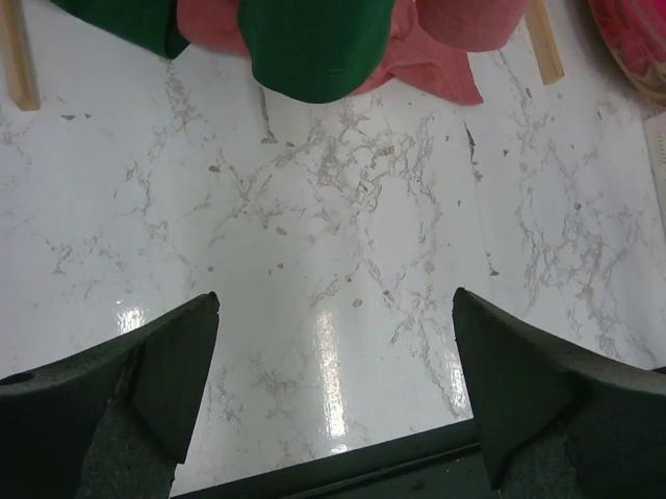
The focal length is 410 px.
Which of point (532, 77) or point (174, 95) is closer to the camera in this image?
point (174, 95)

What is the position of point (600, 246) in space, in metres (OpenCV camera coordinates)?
(0.350, -0.005, 0.540)

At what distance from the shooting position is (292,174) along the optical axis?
409mm

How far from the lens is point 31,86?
0.34 meters

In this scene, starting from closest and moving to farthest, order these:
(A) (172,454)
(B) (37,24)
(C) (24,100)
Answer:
(A) (172,454)
(C) (24,100)
(B) (37,24)

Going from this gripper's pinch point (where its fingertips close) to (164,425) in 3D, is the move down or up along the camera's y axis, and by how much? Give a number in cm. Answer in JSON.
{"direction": "down", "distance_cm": 2.6}

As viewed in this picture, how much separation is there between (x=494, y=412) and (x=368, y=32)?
187mm

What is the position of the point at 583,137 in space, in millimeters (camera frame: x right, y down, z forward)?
(337, -156, 558)

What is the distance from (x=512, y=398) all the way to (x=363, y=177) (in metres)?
0.36

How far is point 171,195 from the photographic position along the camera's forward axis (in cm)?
36.7

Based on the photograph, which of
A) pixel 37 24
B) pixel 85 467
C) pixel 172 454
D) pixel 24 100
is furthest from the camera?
pixel 37 24

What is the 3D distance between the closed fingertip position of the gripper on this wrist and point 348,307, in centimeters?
26.3

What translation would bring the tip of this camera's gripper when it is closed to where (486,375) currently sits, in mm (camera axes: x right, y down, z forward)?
(43, 17, -35)

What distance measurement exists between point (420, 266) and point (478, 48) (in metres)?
0.23

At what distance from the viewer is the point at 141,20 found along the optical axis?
1.170 ft

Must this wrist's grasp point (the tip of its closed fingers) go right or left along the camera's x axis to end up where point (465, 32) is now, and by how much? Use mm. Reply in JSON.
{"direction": "right", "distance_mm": 88}

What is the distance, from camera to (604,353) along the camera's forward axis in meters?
0.52

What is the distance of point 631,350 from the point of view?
533 millimetres

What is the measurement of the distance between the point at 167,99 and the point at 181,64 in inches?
1.52

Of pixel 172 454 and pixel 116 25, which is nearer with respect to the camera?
pixel 172 454

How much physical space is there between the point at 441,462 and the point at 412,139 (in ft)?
1.15

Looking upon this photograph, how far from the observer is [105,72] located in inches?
14.26

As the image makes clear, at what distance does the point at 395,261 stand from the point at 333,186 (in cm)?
10.3

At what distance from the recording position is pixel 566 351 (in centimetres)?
8.9

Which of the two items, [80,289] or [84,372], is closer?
[84,372]

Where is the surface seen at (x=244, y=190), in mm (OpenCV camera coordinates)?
(-91, -58, 390)

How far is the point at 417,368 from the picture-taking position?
0.42 m
